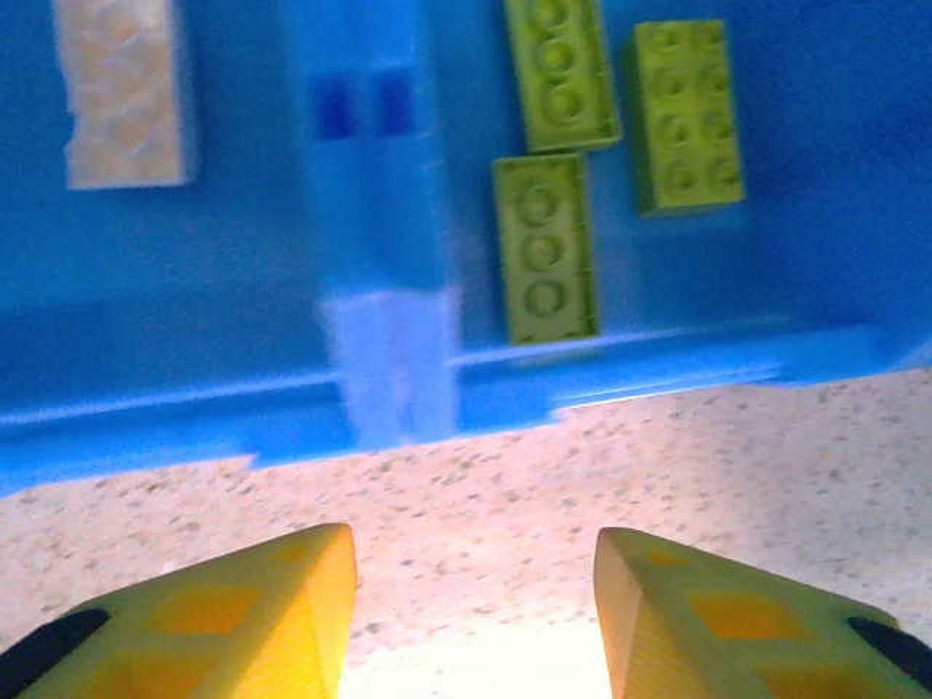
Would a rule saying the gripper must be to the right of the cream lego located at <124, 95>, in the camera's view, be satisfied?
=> yes
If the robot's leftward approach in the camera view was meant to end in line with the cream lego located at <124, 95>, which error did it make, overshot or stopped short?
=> stopped short
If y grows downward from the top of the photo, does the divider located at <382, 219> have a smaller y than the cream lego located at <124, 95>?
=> no
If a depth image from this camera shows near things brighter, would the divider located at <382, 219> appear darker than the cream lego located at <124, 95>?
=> no
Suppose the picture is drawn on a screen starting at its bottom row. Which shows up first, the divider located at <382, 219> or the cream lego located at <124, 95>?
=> the divider
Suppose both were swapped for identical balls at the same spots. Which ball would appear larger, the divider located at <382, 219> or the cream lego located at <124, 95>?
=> the divider
